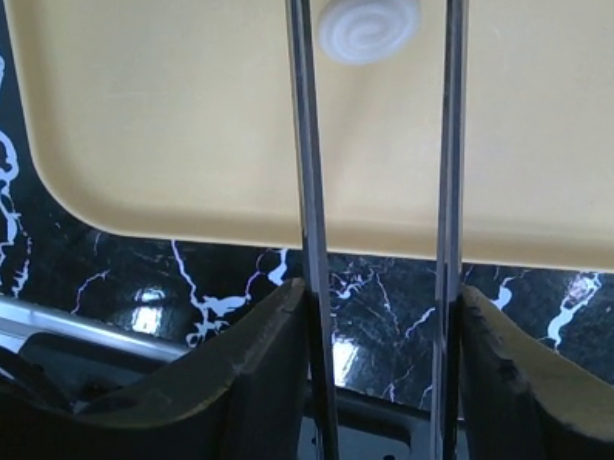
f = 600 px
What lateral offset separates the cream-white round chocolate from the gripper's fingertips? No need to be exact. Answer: I need to move sideways to line up with the cream-white round chocolate, and the move is 6 mm to the left.
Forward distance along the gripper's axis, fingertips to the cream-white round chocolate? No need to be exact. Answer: Measured along the approach axis, the fingertips are short of the cream-white round chocolate by 109 mm.
